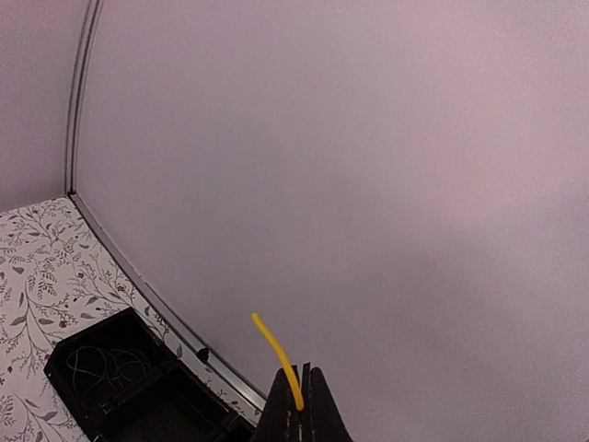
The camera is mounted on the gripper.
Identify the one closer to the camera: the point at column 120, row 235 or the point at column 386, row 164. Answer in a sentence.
Between the point at column 120, row 235 and the point at column 386, row 164, the one more in the foreground is the point at column 386, row 164.
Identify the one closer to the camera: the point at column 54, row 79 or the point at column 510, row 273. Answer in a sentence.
Between the point at column 54, row 79 and the point at column 510, row 273, the one more in the foreground is the point at column 510, row 273.
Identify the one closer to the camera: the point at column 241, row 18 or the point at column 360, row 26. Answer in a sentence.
Between the point at column 241, row 18 and the point at column 360, row 26, the one more in the foreground is the point at column 360, row 26.
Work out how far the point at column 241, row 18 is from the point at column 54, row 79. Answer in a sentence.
The actual distance between the point at column 241, row 18 and the point at column 54, row 79 is close to 56.0 cm.
